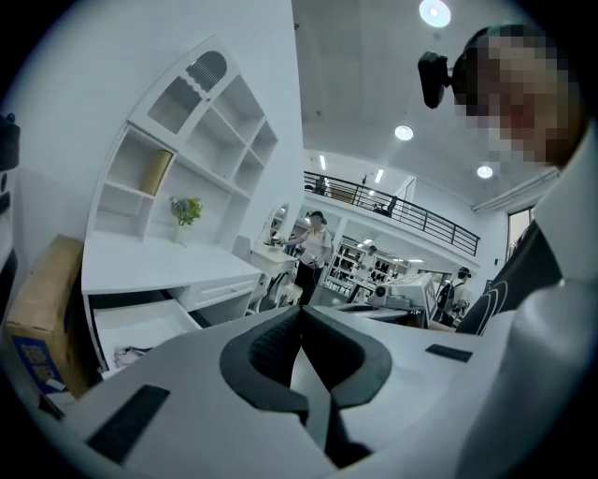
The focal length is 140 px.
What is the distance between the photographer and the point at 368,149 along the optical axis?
4415 millimetres

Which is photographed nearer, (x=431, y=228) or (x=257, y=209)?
(x=257, y=209)

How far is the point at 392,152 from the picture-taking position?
13.313ft

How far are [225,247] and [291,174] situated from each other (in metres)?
1.631

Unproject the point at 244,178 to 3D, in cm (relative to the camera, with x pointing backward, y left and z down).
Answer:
(-123.6, 52.9, -57.6)

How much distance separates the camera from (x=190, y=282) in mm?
504

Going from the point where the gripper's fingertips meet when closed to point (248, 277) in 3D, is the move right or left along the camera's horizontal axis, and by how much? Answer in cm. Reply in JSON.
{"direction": "left", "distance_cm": 37.4}

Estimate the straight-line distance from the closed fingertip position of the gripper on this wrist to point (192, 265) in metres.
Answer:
0.806

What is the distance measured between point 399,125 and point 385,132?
61.7 centimetres

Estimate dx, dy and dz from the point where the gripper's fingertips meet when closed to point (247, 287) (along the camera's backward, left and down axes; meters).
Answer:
(-0.870, 0.399, 0.311)

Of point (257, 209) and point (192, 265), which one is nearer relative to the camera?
point (192, 265)

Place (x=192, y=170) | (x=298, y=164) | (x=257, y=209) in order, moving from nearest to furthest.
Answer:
(x=192, y=170), (x=257, y=209), (x=298, y=164)

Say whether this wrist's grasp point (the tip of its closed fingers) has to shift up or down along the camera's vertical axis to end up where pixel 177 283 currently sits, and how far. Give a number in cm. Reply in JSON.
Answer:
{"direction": "down", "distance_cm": 12.8}

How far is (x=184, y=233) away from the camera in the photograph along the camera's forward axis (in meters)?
0.882

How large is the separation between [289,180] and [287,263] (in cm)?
136.0

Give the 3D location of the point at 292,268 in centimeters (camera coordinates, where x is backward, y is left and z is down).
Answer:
(-263.7, 13.2, 57.8)

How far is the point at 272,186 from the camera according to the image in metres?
1.888

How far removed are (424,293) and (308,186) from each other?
5540mm

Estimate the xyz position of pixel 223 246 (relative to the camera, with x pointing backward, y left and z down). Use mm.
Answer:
(-1254, 728, 76)

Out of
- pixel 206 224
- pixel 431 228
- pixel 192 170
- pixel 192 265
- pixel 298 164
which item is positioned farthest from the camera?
pixel 431 228

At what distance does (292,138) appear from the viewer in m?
1.837

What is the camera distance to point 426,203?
4.211 meters

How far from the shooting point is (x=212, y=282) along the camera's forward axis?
632 mm

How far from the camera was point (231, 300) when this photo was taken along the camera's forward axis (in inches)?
46.08

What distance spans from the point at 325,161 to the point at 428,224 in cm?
487.2

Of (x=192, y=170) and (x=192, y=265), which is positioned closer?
(x=192, y=265)

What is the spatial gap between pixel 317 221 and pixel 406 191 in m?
5.048
